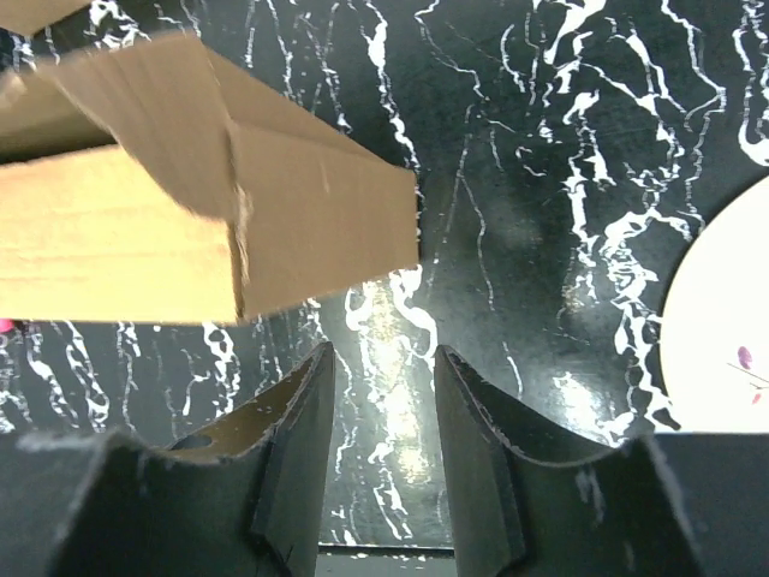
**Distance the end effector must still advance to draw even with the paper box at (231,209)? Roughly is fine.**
Approximately 0.03 m.

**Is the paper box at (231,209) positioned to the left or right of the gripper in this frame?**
Left.

